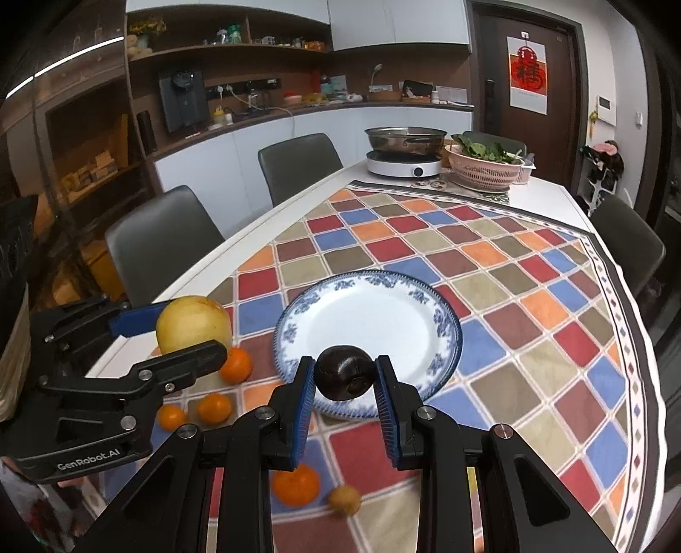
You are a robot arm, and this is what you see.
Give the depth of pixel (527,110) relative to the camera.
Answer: ~133.3 cm
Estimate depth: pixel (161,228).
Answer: ~68.6 cm
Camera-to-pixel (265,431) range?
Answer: ~6.9 cm
